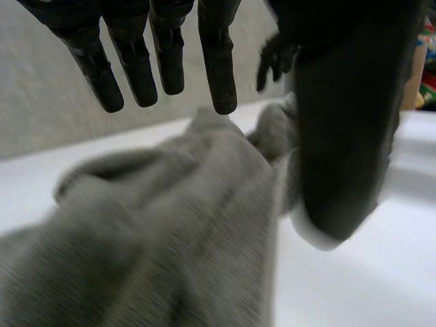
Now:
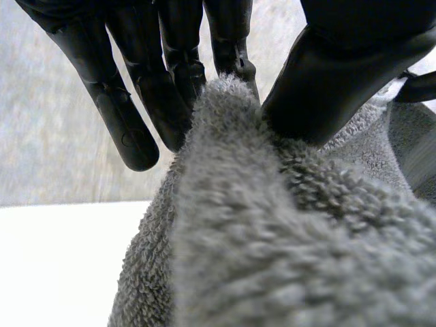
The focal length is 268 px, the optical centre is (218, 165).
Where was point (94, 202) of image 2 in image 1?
[92, 138]
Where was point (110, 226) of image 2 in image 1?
[107, 152]
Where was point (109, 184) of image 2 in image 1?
[100, 120]
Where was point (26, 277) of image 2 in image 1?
[40, 194]
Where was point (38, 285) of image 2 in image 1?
[50, 197]
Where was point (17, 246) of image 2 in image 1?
[30, 178]
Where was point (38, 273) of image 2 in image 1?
[49, 190]
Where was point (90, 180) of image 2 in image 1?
[81, 119]
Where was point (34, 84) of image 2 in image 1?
out of view
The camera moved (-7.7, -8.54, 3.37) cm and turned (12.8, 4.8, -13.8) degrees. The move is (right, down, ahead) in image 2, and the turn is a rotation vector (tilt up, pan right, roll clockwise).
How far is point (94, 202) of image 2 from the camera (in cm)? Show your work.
In image 1: (92, 138)
Lens distortion: small
Without the rotation = (92, 138) rotated by (-12.8, -4.8, 13.8) degrees = (68, 165)
Parallax in y = 165 - 202 = -37 px
Pixels from centre = 165 - 165 = 0 px
Depth = (focal length · move down - pixels from centre · move ahead) / parallax = (268 · (-8.54) - 0 · 3.37) / (-37) = (-2288.72 - 0) / (-37) = -2288.72 / (-37) = 61.9 cm
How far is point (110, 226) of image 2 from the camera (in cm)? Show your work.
In image 1: (107, 152)
Lens distortion: small
Without the rotation = (107, 152) rotated by (-12.8, -4.8, 13.8) degrees = (79, 182)
Parallax in y = 182 - 226 = -44 px
Pixels from centre = 182 - 165 = 17 px
Depth = (focal length · move down - pixels from centre · move ahead) / parallax = (268 · (-8.54) - 17 · 3.37) / (-44) = (-2288.72 - 57.29) / (-44) = -2346.01 / (-44) = 53.3 cm
